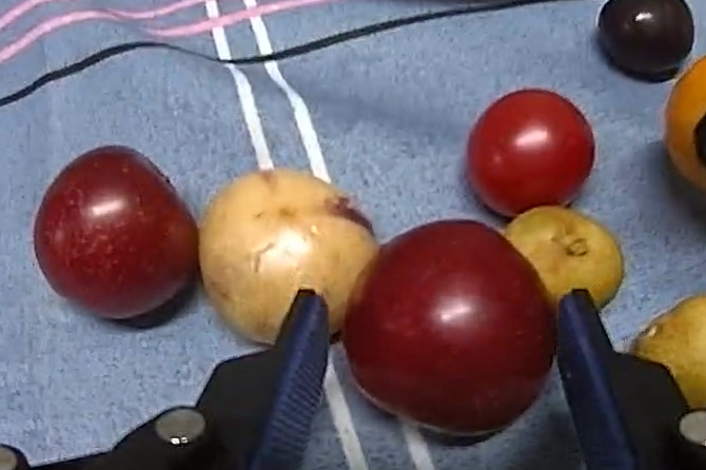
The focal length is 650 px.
Q: Which side of the red tomato at pixel [530, 153], right or left in the image, would need padding to protect it from a sideways knock against the yellow plum at pixel [285, 253]?
A: Left.
Q: If the image is cropped to the columns between its left edge and the yellow plum at pixel [285, 253]'s center, is the large dark red plum at pixel [448, 327]'s center inside the crop?
A: No.
Q: Suppose the wrist-camera picture is spun 180 degrees. Of the red tomato at pixel [530, 153] or the large dark red plum at pixel [448, 327], which ends up closer to the image's top?
A: The large dark red plum.
